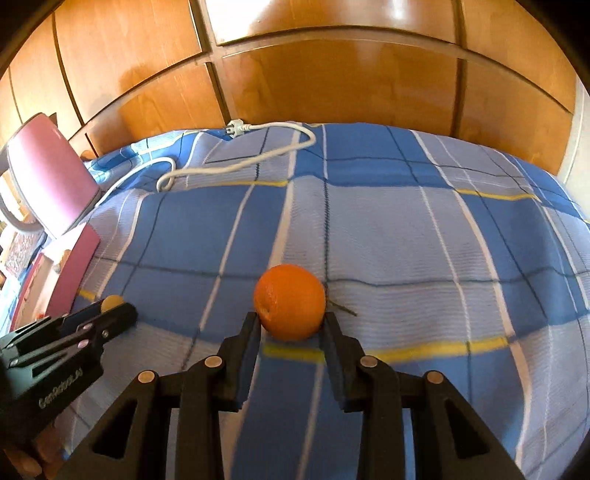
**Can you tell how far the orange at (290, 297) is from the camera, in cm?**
The depth is 11.0 cm.

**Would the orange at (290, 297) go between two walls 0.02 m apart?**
no

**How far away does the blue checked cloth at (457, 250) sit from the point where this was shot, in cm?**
About 13.9 cm.

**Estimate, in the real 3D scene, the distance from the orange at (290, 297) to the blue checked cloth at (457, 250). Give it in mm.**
Roughly 134 mm.

